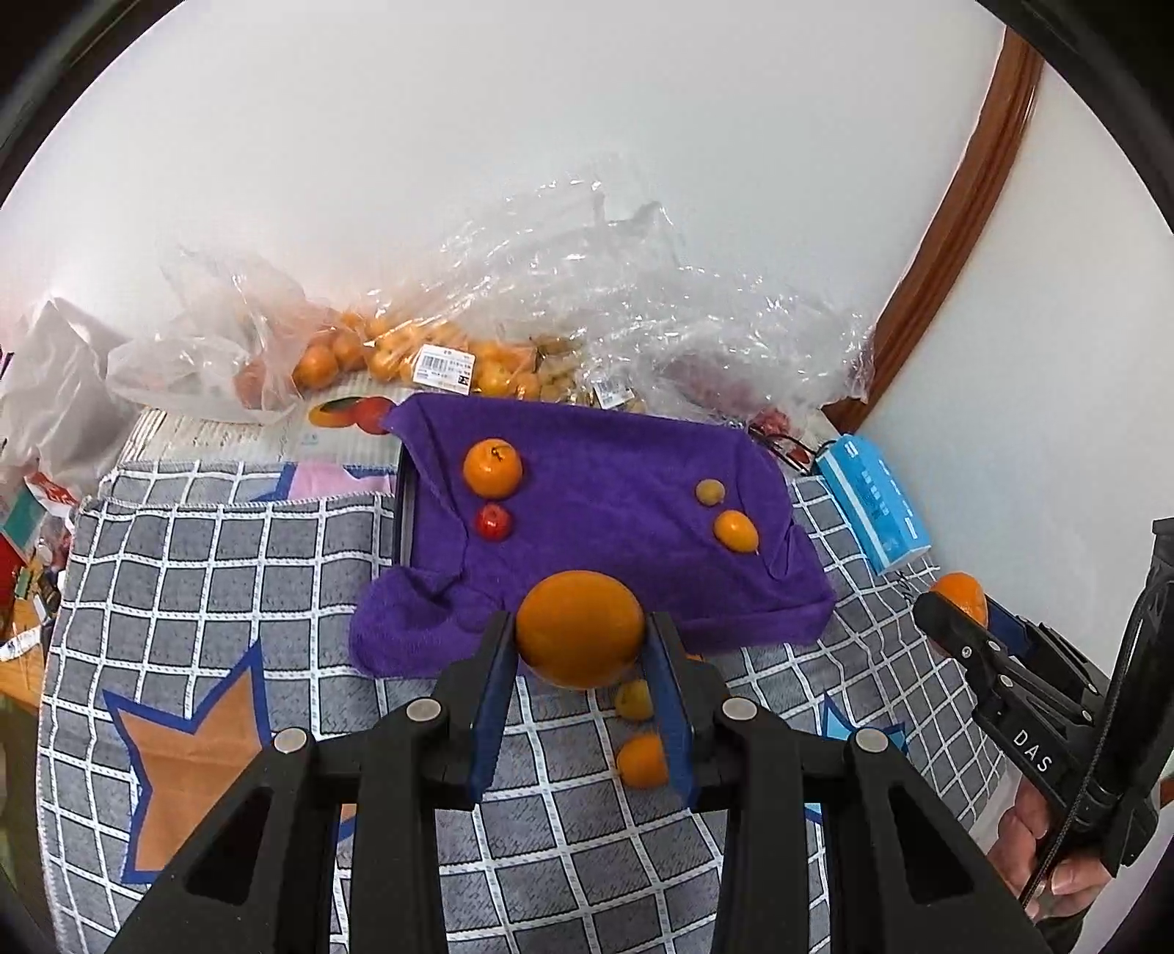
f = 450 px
If the small red fruit at (495, 521) were put where the smooth round orange at (580, 624) is and the smooth round orange at (580, 624) where the small red fruit at (495, 521) is, would the smooth round orange at (580, 624) be moving away from the camera?
Yes.

A rope from the camera is just long enough to reach the small red fruit at (495, 521). Would it reach the smooth round orange at (580, 624) too?
Yes.

